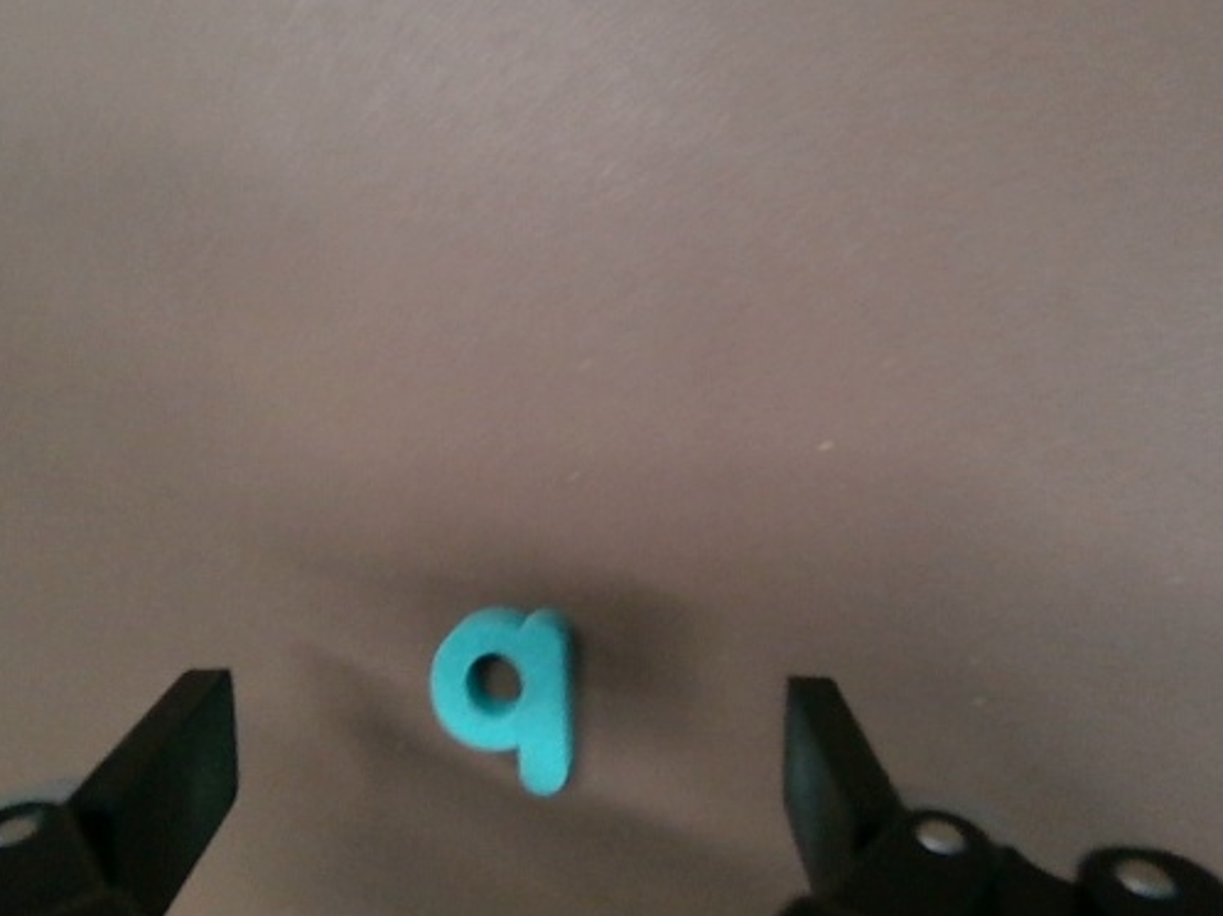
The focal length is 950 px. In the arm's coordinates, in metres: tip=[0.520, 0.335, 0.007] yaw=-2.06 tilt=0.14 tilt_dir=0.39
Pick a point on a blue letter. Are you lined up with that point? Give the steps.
Blue letter: pixel (534, 723)
Going straight down, the gripper lands at: (523, 685)
Gap right in the picture ≈ 0.002 m
Gap up in the picture ≈ -0.007 m
Picture right, in the arm's axes = (cos(yaw), sin(yaw)) = (cos(-2.06), sin(-2.06)) = (-0.470, -0.883)
Picture up, in the arm's axes = (-sin(yaw), cos(yaw)) = (0.883, -0.470)
Move = gap right × picture right + gap up × picture up = 0.002 × (-0.470, -0.883) + (-0.007) × (0.883, -0.470) = (-0.007, 0.002) m
New position = tip + move = (0.520, 0.335) + (-0.007, 0.002) = (0.513, 0.337) m
Length of the move = √((-0.007)² + 0.002²) = 0.007 m
Lined up (within 0.02 m)? 0.007 < 0.02, so yes
